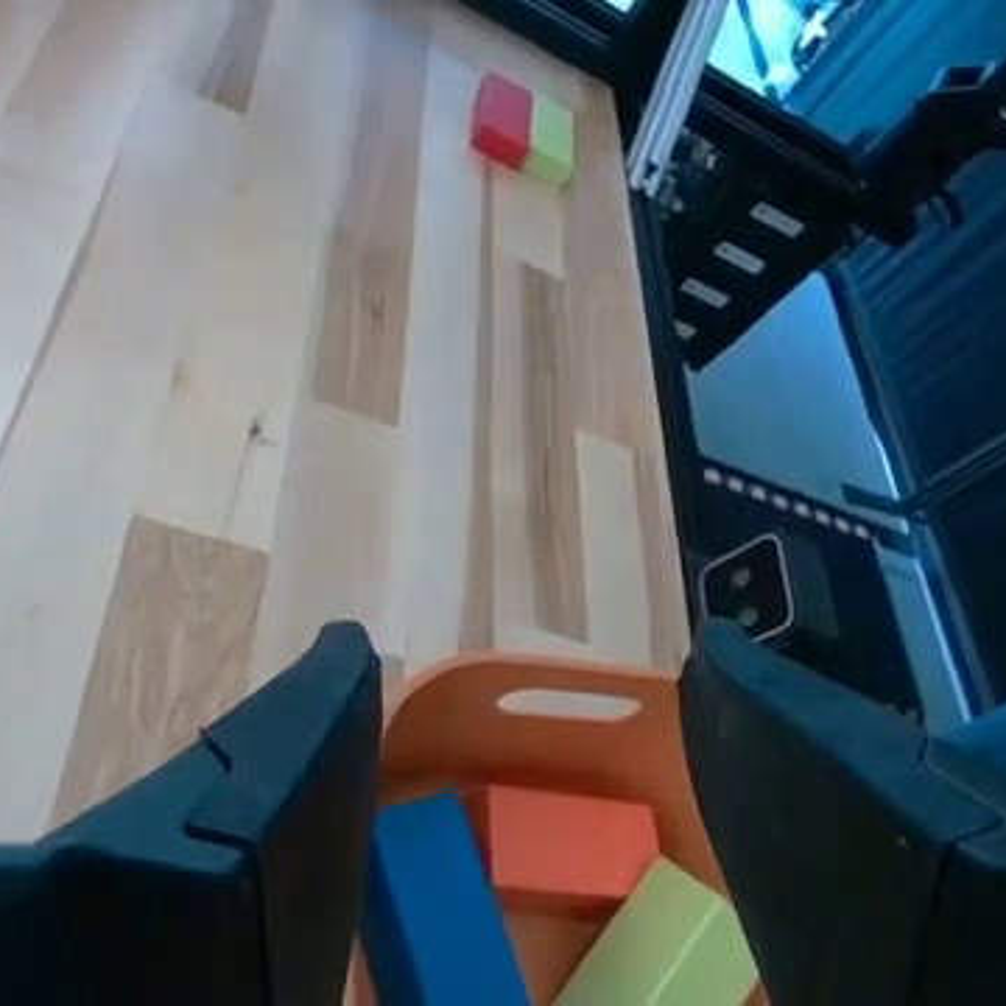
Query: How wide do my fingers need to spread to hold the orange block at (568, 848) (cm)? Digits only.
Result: 3.2
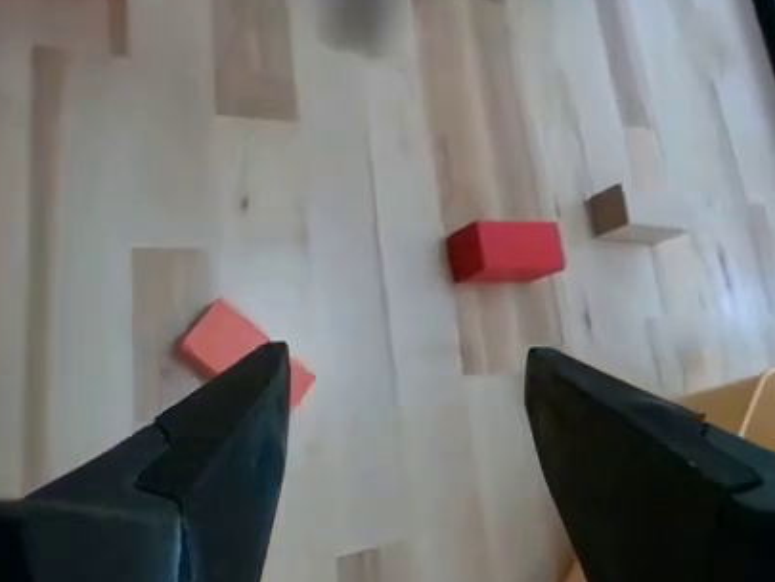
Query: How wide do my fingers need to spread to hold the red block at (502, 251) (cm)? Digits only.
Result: 3.5
